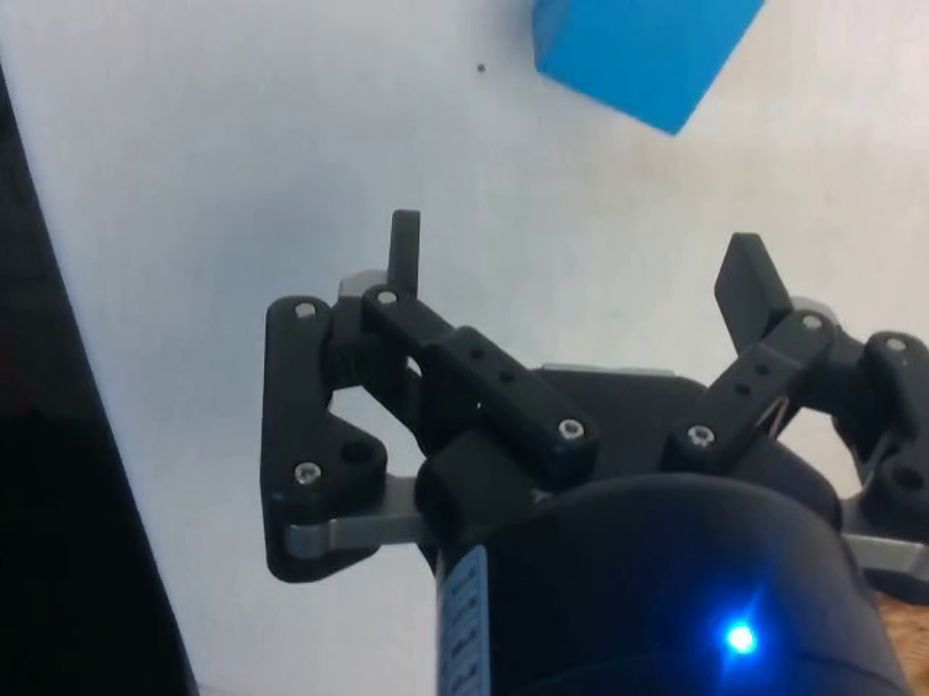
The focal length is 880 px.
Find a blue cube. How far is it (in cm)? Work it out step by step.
Location: (646, 57)
Endpoints: (537, 66), (720, 66)
Apparent span = 720 - 537 = 183 px
True span ~ 5.2 cm
Distance = focal length * true span / apparent span = 880 * 5.2 / 183 = 25.0 cm
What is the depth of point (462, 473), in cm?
13.7
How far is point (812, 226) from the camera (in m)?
0.34
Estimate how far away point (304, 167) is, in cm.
33.4
